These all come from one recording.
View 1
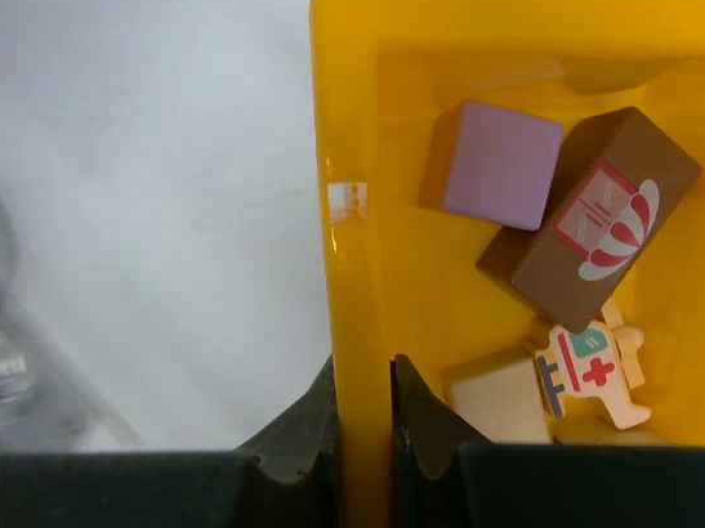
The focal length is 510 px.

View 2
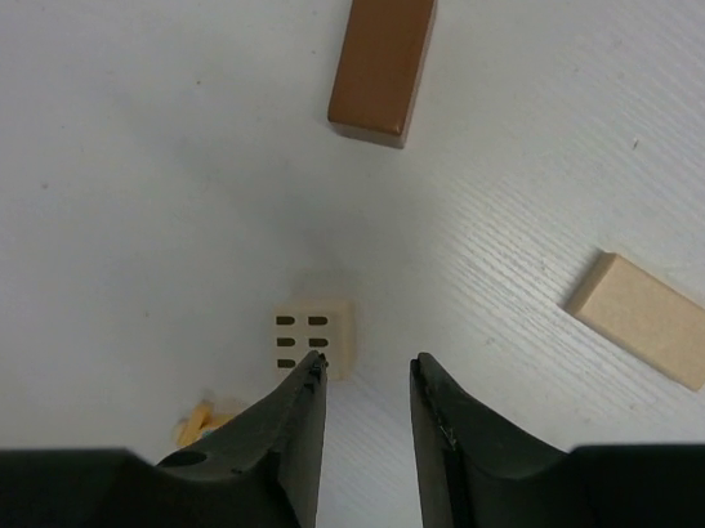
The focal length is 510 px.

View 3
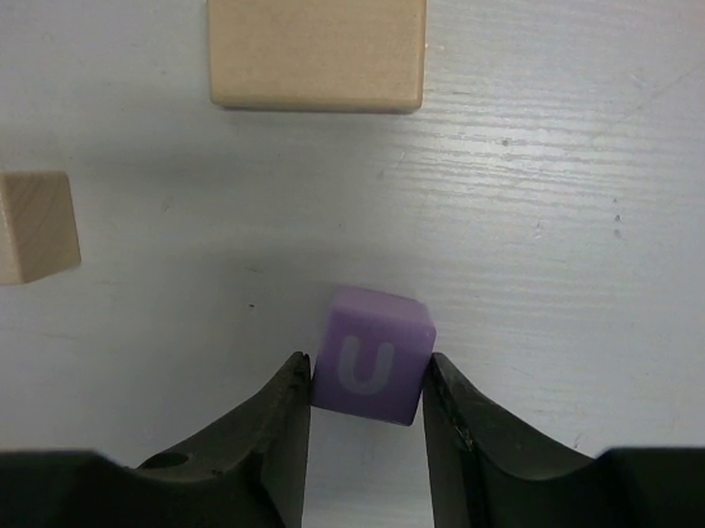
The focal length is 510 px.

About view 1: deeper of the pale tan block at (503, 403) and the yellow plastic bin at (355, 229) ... The pale tan block
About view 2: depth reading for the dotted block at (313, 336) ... 19.6 cm
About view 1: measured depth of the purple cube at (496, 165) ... 15.6 cm
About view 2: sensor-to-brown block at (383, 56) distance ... 18.8 cm
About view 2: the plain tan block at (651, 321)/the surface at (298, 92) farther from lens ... The surface at (298, 92)
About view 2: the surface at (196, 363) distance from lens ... 23.4 cm
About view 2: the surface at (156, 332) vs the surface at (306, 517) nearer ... The surface at (306, 517)
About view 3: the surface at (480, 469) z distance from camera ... 6.7 cm
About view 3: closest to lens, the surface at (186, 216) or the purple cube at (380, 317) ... The purple cube at (380, 317)
